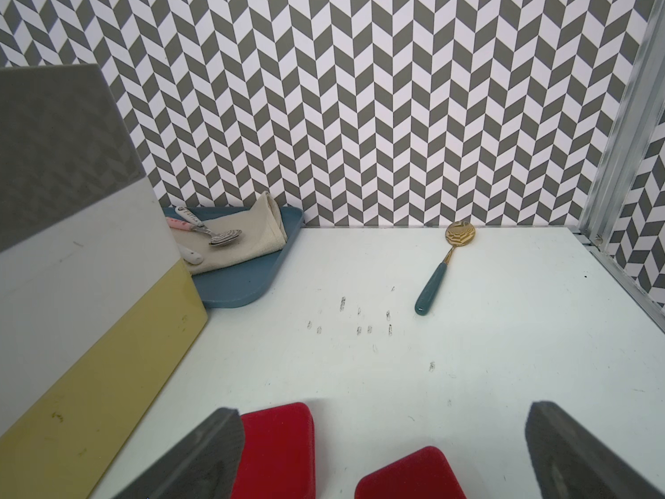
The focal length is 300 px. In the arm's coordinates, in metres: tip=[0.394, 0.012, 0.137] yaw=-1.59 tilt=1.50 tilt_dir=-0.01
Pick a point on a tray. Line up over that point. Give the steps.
Tray: at (239, 289)
Going straight down, the gripper lands: below the image
Error right in the image ≈ -0.153 m
Error up in the image ≈ 0.216 m
Image right, in the arm's axes = (cos(yaw), sin(yaw)) = (cos(-1.59), sin(-1.59)) = (-0.019, -1.000)
Image up, in the arm's axes = (-sin(yaw), cos(yaw)) = (1.000, -0.019)
Move = error right × image right + error up × image up = -0.153 × (-0.019, -1.000) + 0.216 × (1.000, -0.019) = (0.219, 0.149) m
Target = tip + move = (0.394, 0.012) + (0.219, 0.149) = (0.613, 0.161) m
Distance to move = √(0.219² + 0.149²) = 0.265 m
Lined up before moving (within 0.02 m)? 0.265 ≥ 0.02, so no
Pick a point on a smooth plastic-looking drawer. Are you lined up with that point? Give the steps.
Smooth plastic-looking drawer: at (55, 357)
Going straight down, the gripper lands: below the image
Error right in the image ≈ -0.174 m
Error up in the image ≈ 0.054 m
Image right, in the arm's axes = (cos(yaw), sin(yaw)) = (cos(-1.59), sin(-1.59)) = (-0.019, -1.000)
Image up, in the arm's axes = (-sin(yaw), cos(yaw)) = (1.000, -0.019)
Move = error right × image right + error up × image up = -0.174 × (-0.019, -1.000) + 0.054 × (1.000, -0.019) = (0.057, 0.173) m
Target = tip + move = (0.394, 0.012) + (0.057, 0.173) = (0.451, 0.185) m
Distance to move = √(0.057² + 0.173²) = 0.182 m
Lined up (within 0.02 m)? 0.182 ≥ 0.02, so no
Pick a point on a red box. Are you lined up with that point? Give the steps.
Red box: at (405, 473)
Going straight down, the gripper lands: below the image
Error right in the image ≈ 0.018 m
Error up in the image ≈ 0.032 m
Image right, in the arm's axes = (cos(yaw), sin(yaw)) = (cos(-1.59), sin(-1.59)) = (-0.019, -1.000)
Image up, in the arm's axes = (-sin(yaw), cos(yaw)) = (1.000, -0.019)
Move = error right × image right + error up × image up = 0.018 × (-0.019, -1.000) + 0.032 × (1.000, -0.019) = (0.032, -0.019) m
Target = tip + move = (0.394, 0.012) + (0.032, -0.019) = (0.426, -0.007) m
Distance to move = √(0.032² + (-0.019)²) = 0.037 m
Lined up (within 0.02 m)? 0.037 ≥ 0.02, so no
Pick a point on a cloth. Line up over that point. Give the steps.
Cloth: at (262, 229)
Going straight down, the gripper lands: below the image
Error right in the image ≈ -0.155 m
Error up in the image ≈ 0.319 m
Image right, in the arm's axes = (cos(yaw), sin(yaw)) = (cos(-1.59), sin(-1.59)) = (-0.019, -1.000)
Image up, in the arm's axes = (-sin(yaw), cos(yaw)) = (1.000, -0.019)
Move = error right × image right + error up × image up = -0.155 × (-0.019, -1.000) + 0.319 × (1.000, -0.019) = (0.322, 0.149) m
Target = tip + move = (0.394, 0.012) + (0.322, 0.149) = (0.716, 0.161) m
Distance to move = √(0.322² + 0.149²) = 0.355 m
Lined up before moving (within 0.02 m)? 0.355 ≥ 0.02, so no
